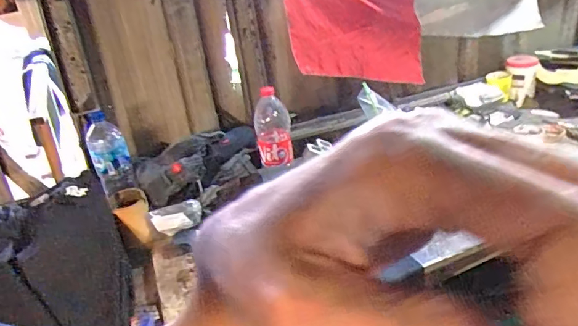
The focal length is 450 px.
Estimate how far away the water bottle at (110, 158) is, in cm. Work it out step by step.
Edges: (93, 110), (123, 188)
True size ≈ 21.5 cm
Size in the image = √((123 − 93)² + (188 − 110)²) = 84 px
Depth = focal length × true size ÷ size in the image = 450 × 21.5 ÷ 84 = 115.2 cm
